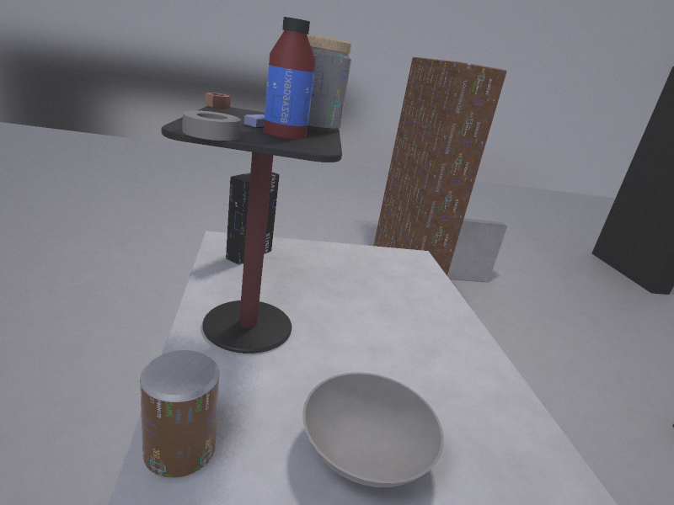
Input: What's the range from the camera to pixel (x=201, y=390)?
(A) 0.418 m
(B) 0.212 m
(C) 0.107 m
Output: (A)
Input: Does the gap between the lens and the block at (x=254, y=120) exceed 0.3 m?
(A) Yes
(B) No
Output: (A)
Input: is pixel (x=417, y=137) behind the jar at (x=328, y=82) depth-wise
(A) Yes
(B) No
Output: (A)
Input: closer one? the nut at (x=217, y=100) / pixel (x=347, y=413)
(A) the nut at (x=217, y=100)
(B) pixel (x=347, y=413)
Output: (B)
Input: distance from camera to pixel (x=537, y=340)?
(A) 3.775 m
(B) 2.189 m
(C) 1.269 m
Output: (B)
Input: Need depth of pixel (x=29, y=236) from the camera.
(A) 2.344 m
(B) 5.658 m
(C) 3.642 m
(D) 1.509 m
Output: (A)
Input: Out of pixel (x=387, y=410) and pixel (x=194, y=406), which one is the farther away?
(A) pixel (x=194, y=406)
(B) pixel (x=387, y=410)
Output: (B)
